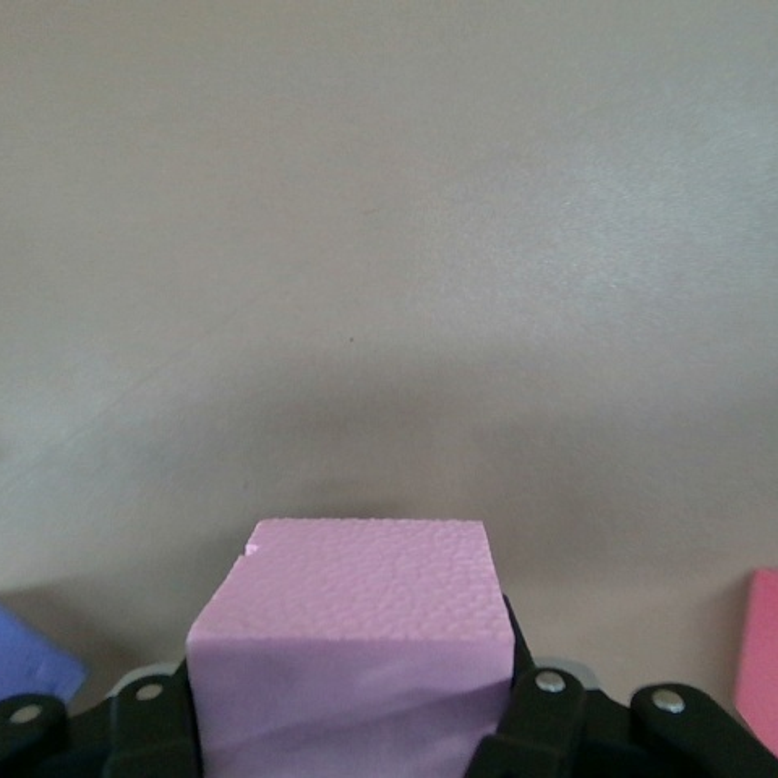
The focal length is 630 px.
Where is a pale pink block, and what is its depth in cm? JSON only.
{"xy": [349, 652], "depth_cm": 11.3}
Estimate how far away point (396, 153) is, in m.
0.241
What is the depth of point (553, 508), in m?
0.250
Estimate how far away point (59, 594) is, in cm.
27.5
